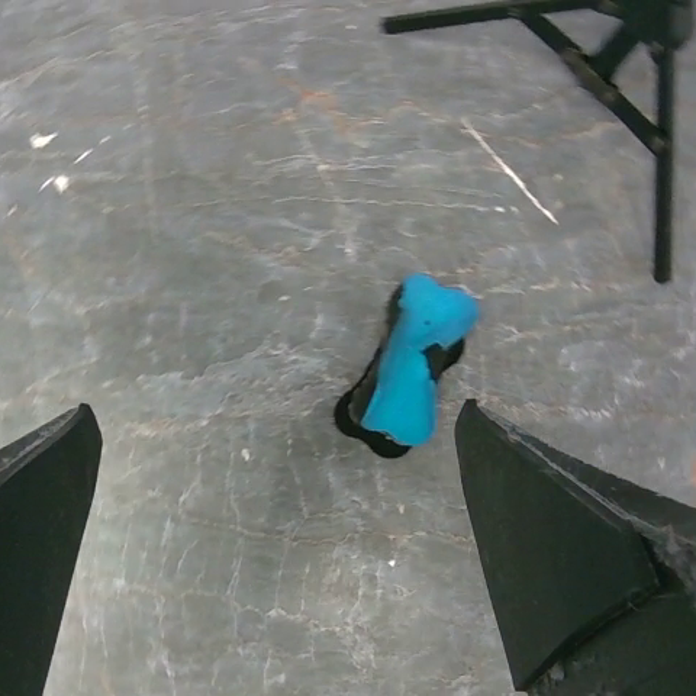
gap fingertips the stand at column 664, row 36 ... 24 centimetres.
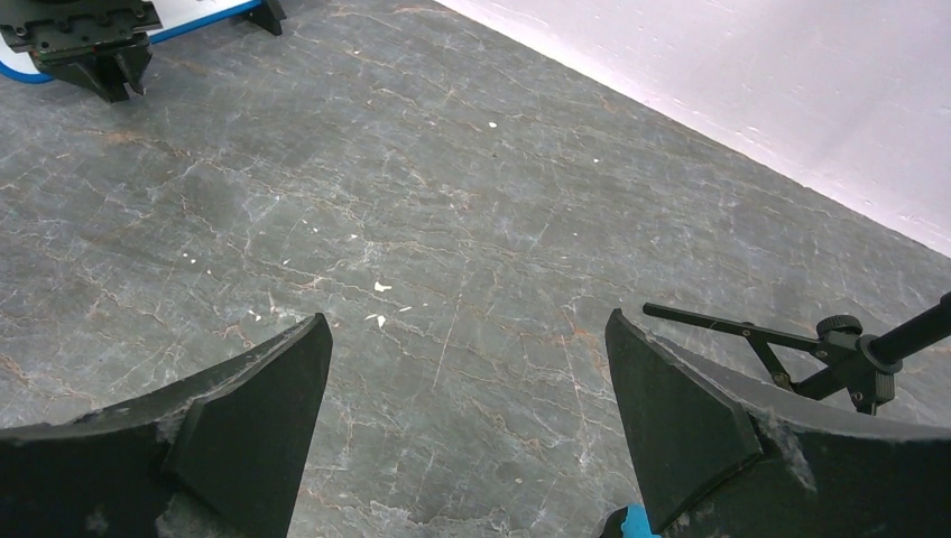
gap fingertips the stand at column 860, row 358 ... 24 centimetres.
